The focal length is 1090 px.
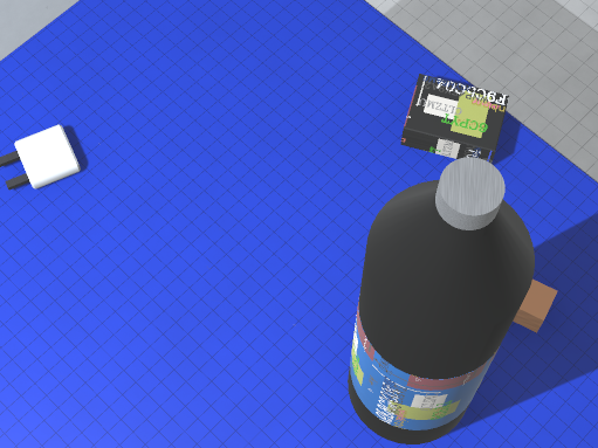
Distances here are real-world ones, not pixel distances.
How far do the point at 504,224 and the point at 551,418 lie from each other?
28.8 cm

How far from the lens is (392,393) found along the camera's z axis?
0.666m

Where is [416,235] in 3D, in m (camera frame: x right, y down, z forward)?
(0.057, 0.006, 0.529)

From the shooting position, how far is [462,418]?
2.520 feet

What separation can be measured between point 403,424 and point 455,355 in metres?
0.148

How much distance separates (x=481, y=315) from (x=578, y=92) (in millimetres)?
1170

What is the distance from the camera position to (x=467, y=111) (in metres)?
0.842

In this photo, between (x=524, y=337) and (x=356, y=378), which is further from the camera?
(x=524, y=337)

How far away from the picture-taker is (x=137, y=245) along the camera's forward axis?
824 mm

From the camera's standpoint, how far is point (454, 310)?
54.0 cm

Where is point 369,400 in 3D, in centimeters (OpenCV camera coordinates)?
(4.6, 11.6, 71.3)

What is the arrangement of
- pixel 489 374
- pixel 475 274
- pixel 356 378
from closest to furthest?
pixel 475 274, pixel 356 378, pixel 489 374

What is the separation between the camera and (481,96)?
0.848 m

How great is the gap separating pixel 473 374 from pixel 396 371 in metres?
0.046

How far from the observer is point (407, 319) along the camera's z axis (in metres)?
0.552

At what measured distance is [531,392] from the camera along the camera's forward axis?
776mm

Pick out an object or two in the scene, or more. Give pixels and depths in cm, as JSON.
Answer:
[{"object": "block", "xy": [535, 305], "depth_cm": 77.6}, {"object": "charger", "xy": [42, 158], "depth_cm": 83.9}, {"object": "box", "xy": [454, 119], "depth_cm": 83.9}, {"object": "bottle", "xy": [435, 301], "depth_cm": 53.8}]
